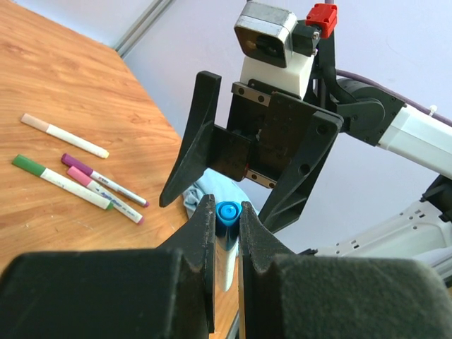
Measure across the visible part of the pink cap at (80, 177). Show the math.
Physical size ≈ 3.0 cm
Edges: (69, 169), (88, 183)
Size in pixels = √((88 - 69)² + (183 - 169)²) = 24 px
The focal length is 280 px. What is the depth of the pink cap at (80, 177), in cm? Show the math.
Distance from the camera = focal length × physical size / size in pixels = 280 × 3.0 / 24 = 35.0 cm
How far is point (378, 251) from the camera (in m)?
0.409
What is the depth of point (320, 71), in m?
0.285
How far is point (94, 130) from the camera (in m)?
0.468
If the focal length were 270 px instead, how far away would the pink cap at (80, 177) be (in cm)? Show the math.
Distance from the camera = focal length × physical size / size in pixels = 270 × 3.0 / 24 = 33.8 cm
